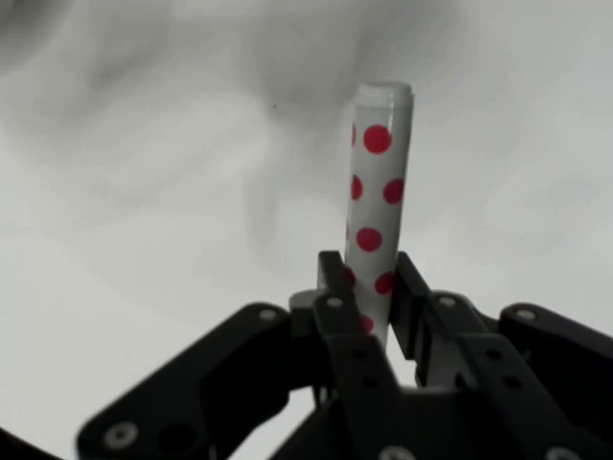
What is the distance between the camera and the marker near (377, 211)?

0.141m

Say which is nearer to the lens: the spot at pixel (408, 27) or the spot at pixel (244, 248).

the spot at pixel (408, 27)

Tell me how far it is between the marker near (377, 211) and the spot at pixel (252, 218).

0.167m

